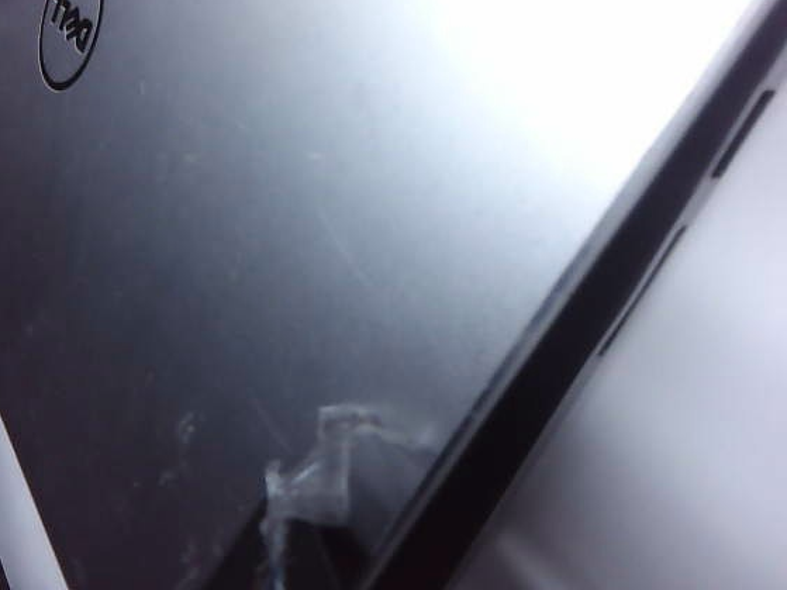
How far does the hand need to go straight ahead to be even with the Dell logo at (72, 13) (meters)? 0.146 meters
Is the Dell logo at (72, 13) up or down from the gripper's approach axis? up
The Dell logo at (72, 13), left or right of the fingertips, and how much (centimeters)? 7.9 centimeters to the left
